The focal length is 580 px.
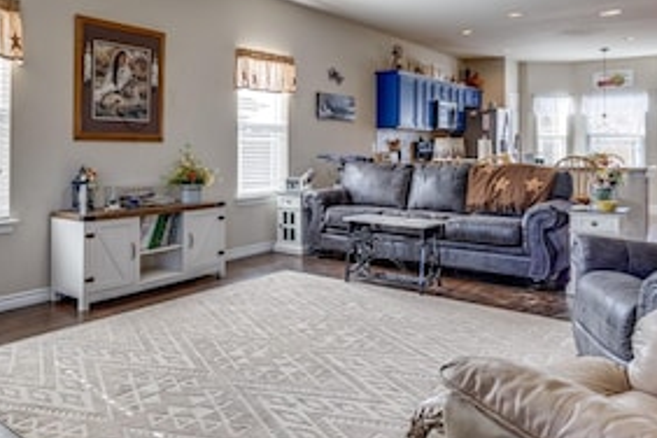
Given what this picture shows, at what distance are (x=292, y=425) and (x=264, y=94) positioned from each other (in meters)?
4.32

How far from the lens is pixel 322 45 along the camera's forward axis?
710 centimetres

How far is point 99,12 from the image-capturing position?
4109mm

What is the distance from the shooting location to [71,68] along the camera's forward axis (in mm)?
3930

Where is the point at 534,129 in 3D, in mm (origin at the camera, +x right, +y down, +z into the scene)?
(3817, -1864, 12395)

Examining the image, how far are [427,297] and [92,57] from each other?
10.5 feet

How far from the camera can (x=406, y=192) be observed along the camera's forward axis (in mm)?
6406

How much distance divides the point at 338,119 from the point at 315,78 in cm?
70

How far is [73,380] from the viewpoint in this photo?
2738mm

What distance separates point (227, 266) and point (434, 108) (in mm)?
5157

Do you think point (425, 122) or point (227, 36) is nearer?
point (227, 36)

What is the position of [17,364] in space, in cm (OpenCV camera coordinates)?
(-163, 76, 285)

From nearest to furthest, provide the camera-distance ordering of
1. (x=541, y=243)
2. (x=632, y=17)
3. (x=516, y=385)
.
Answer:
(x=516, y=385) < (x=541, y=243) < (x=632, y=17)

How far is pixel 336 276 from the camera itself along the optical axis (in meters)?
5.39

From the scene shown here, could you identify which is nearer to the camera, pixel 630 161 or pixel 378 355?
pixel 378 355

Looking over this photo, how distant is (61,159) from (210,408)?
7.66 ft

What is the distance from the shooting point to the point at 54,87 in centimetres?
383

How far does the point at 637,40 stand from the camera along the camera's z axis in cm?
975

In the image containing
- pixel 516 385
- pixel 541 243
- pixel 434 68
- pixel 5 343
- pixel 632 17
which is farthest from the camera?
pixel 434 68

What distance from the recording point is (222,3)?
5420 millimetres

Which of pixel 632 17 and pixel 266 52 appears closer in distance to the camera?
pixel 266 52

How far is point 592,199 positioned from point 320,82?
124 inches

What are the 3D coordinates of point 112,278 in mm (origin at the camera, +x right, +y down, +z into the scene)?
(-1562, 424, 4007)
